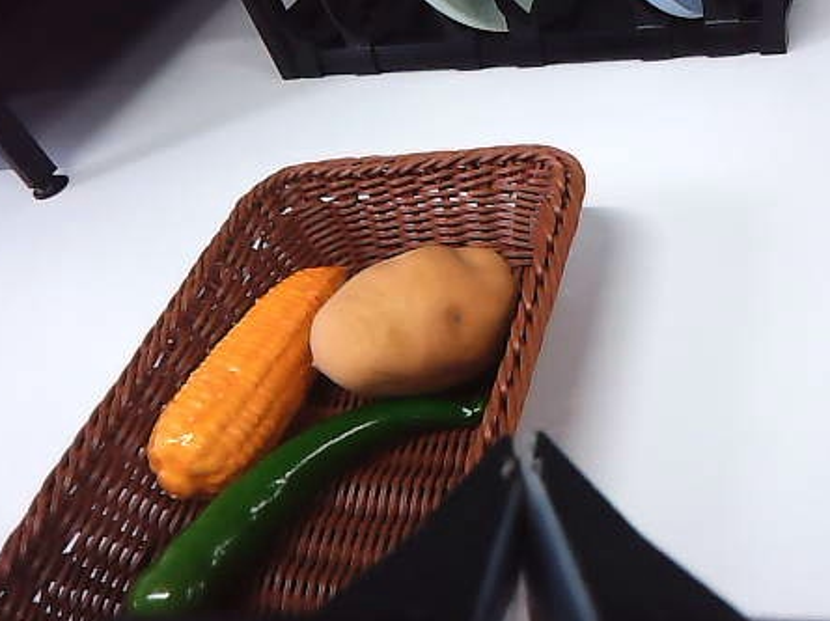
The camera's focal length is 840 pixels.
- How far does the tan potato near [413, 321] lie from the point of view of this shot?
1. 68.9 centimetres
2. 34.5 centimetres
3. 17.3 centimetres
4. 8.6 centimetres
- 2.
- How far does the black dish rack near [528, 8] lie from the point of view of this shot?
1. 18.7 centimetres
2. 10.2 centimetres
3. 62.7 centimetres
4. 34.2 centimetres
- 3.
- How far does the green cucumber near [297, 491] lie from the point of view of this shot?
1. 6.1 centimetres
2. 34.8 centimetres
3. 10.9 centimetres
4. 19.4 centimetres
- 2.
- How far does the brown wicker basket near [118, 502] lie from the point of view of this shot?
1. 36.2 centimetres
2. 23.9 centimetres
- 1.
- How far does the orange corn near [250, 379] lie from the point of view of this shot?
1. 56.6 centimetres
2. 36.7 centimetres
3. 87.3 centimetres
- 2.
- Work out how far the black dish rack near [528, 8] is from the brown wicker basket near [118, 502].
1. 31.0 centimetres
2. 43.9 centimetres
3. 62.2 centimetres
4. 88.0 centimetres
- 2.
